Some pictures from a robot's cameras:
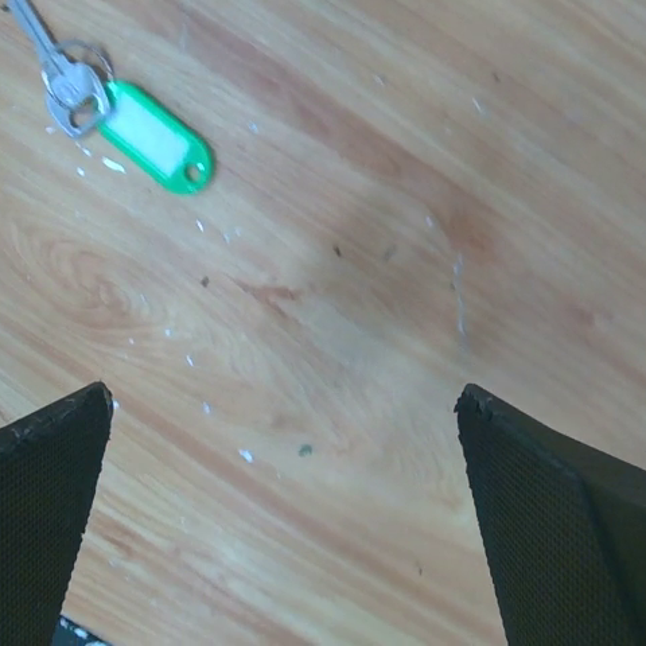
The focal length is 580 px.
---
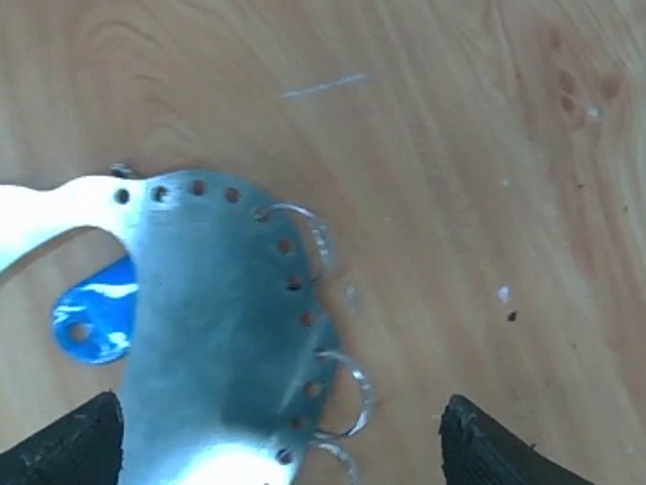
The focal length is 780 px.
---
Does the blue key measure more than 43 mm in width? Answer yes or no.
no
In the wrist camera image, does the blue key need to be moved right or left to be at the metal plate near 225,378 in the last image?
right
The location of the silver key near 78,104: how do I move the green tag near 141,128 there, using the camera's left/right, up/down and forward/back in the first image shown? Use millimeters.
left by 23 mm, up by 9 mm, forward by 2 mm
